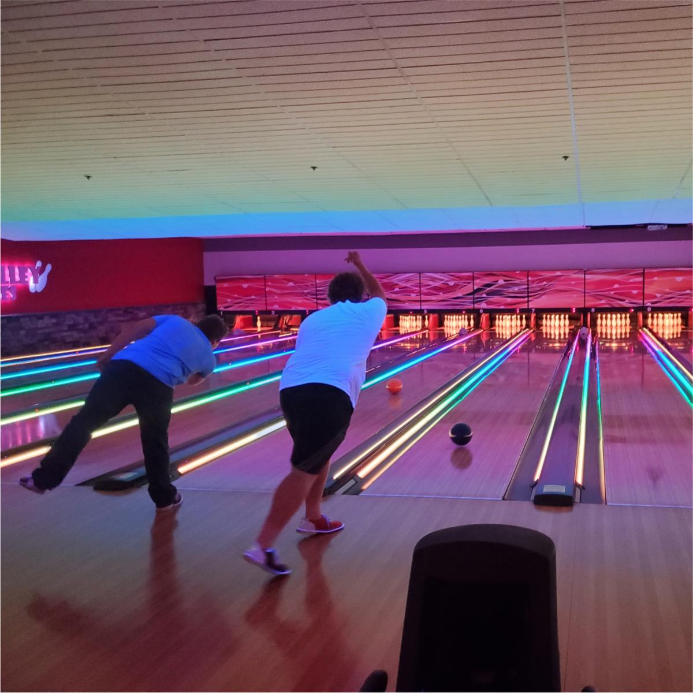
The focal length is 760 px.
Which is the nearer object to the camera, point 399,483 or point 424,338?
point 399,483

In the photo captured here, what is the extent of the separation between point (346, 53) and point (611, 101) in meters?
1.68

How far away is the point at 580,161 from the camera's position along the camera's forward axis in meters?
6.20

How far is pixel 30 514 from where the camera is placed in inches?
131

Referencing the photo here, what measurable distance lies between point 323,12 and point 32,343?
8614mm

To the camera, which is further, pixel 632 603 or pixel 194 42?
pixel 194 42

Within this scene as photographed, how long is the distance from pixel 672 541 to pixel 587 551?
0.36 m

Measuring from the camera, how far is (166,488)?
329 cm

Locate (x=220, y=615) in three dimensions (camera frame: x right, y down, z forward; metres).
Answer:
(-0.38, 0.81, 2.28)

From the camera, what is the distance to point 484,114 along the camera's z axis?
4.61 meters

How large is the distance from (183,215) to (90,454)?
18.3ft

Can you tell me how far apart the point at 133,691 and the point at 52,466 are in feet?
4.61

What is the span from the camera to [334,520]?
310cm

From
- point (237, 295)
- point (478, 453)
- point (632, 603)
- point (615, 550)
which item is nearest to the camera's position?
point (632, 603)

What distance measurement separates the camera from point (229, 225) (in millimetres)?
11328

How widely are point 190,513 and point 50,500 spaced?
74 centimetres

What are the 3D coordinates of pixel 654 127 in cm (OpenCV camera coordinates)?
(199, -142, 494)

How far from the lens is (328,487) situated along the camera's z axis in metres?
3.65

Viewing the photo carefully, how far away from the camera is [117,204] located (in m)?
8.29

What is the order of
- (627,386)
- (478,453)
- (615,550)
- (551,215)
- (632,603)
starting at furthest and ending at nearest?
(551,215) → (627,386) → (478,453) → (615,550) → (632,603)

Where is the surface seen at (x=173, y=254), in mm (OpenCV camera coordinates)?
(-3196, -1691, 14086)

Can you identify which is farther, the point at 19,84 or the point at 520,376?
the point at 520,376

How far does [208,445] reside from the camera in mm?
4785
